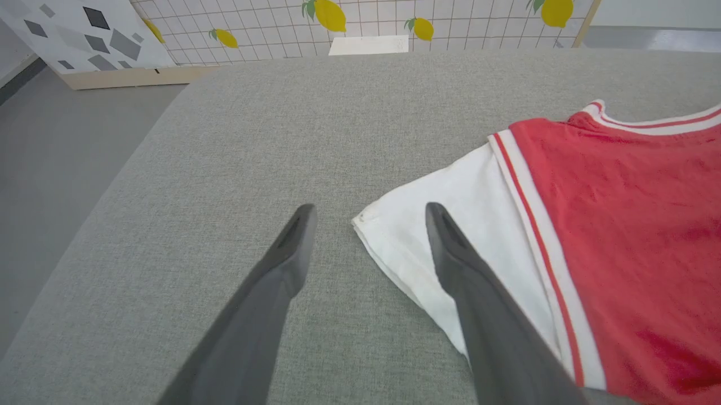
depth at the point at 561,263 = 15.4cm
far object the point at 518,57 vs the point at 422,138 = the point at 518,57
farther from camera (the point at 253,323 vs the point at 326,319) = the point at 326,319
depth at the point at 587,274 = 14.4cm
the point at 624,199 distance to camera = 17.0cm
